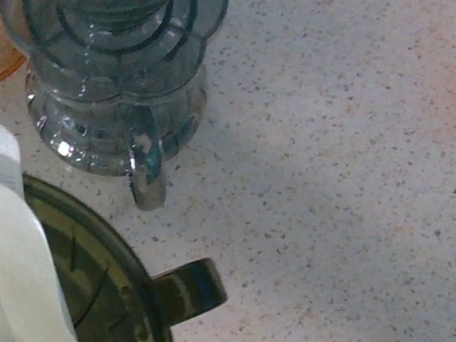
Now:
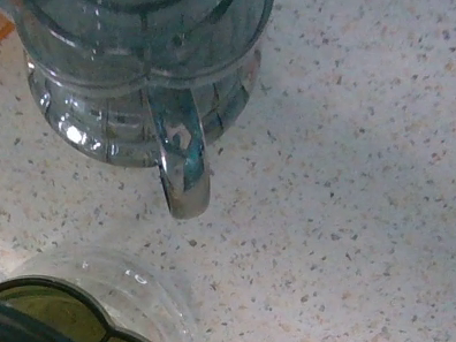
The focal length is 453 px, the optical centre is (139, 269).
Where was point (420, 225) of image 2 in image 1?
[333, 227]
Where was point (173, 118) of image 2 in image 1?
[138, 128]
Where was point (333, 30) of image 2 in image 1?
[262, 81]
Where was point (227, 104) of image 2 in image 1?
[181, 128]
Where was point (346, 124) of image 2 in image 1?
[274, 150]
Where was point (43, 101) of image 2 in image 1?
[39, 123]
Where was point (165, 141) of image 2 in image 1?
[132, 145]
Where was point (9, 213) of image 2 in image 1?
hidden
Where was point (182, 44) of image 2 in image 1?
[145, 76]
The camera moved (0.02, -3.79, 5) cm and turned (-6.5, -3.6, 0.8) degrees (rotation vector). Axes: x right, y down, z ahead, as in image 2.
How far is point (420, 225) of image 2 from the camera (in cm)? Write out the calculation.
Match in image 1: (333, 227)
Lens distortion: small
Without the rotation = (333, 227) rotated by (6.5, 3.6, -0.8) degrees = (371, 169)
Parallax in y = 169 - 225 = -56 px
Pixels from centre = 169 - 269 = -100 px
Depth = (focal length × move down - pixels from centre × move ahead) / parallax = (453 × (-3.79) - (-100) × 5) / (-56) = (-1716.87 - (-500)) / (-56) = -1216.87 / (-56) = 21.7 cm
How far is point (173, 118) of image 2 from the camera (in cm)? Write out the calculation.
Match in image 1: (138, 128)
Lens distortion: small
Without the rotation = (138, 128) rotated by (6.5, 3.6, -0.8) degrees = (165, 69)
Parallax in y = 69 - 118 = -49 px
Pixels from centre = 69 - 269 = -200 px
Depth = (focal length × move down - pixels from centre × move ahead) / parallax = (453 × (-3.79) - (-200) × 5) / (-49) = (-1716.87 - (-1000)) / (-49) = -716.87 / (-49) = 14.6 cm
